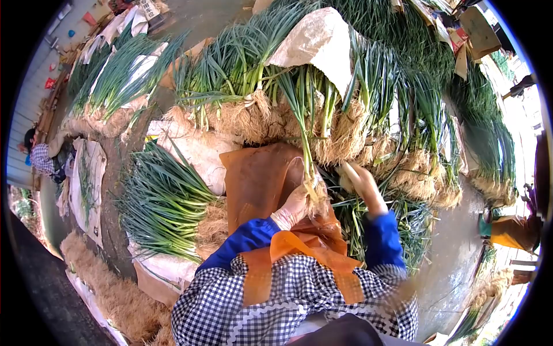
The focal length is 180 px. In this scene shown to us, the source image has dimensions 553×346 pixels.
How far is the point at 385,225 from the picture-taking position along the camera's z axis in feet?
1.243

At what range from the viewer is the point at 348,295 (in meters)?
0.222

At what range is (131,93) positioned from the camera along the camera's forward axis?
921mm

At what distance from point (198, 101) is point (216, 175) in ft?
1.328

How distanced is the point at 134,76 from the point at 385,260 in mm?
1911

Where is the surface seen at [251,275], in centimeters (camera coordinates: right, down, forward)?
(-4.5, 16.3, 25.3)

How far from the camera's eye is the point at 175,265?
0.805m

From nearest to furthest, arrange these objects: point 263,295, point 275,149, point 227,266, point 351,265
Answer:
1. point 263,295
2. point 351,265
3. point 227,266
4. point 275,149

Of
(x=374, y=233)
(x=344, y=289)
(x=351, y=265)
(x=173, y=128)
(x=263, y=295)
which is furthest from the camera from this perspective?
(x=173, y=128)

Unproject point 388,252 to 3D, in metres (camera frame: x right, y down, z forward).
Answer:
(0.278, 0.195, 0.356)

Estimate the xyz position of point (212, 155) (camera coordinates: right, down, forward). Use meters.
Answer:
(-0.349, -0.103, 0.887)

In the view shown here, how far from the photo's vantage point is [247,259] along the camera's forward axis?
0.981 ft

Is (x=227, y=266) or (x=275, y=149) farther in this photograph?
(x=275, y=149)

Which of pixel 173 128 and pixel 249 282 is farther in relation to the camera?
pixel 173 128

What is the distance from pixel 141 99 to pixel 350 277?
160.4 cm

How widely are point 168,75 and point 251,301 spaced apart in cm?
155.8

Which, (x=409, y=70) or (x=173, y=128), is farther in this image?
(x=173, y=128)

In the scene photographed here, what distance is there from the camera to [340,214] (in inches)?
28.93

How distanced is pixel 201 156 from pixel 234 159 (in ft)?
1.363

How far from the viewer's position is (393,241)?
0.362 m

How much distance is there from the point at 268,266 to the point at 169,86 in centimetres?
138.6

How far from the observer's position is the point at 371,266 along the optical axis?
1.253ft

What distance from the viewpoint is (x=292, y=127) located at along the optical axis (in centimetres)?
56.5
